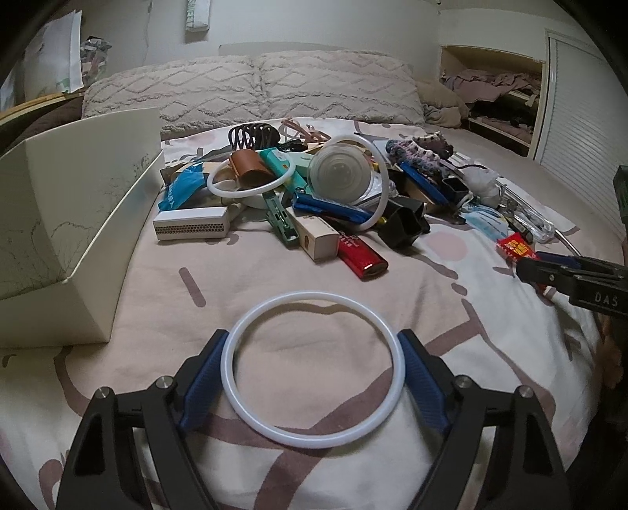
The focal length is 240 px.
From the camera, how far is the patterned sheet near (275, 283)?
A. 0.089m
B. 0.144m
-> B
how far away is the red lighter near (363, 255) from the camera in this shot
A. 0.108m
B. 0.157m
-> B
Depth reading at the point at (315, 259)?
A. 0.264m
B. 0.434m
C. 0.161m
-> C
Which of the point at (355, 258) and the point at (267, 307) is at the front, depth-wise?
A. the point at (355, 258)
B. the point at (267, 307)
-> B
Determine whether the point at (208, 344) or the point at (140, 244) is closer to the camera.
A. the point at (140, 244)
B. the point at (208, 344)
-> B
